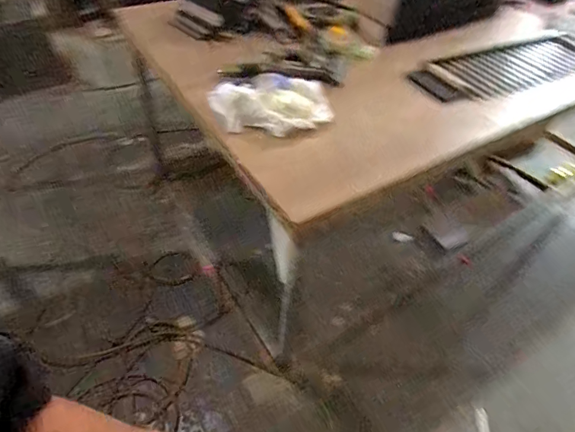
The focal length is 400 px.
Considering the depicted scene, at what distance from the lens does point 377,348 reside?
5.254 ft

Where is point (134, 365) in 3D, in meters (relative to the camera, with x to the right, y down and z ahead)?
(-0.572, 0.556, 1.497)

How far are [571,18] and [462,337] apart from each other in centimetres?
142.0

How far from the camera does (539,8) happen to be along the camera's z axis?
175.9 cm

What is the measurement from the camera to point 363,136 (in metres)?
1.114

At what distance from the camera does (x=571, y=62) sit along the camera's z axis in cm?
147.5

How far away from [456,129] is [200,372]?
1213 millimetres

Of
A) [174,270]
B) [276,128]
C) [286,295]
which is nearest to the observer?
[276,128]

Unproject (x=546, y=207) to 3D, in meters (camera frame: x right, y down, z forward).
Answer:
(1.418, -0.044, 2.199)

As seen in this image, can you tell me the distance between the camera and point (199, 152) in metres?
1.788

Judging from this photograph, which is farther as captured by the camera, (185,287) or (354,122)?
(185,287)

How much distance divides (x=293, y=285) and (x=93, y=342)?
2.622ft

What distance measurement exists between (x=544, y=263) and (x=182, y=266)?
1.852m

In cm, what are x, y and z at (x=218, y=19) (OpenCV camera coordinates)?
(-24.2, -68.8, 140.5)

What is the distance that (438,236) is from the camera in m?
2.046

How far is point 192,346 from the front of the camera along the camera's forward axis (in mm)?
1551

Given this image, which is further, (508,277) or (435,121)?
(508,277)

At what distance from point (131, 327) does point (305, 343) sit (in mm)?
677

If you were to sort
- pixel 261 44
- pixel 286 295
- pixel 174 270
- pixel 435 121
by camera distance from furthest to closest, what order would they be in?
pixel 174 270 > pixel 286 295 > pixel 261 44 > pixel 435 121

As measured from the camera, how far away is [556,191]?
228.2 centimetres

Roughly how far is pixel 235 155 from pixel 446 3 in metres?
1.218

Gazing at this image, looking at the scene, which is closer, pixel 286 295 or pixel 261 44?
pixel 261 44

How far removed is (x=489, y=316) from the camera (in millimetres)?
1712
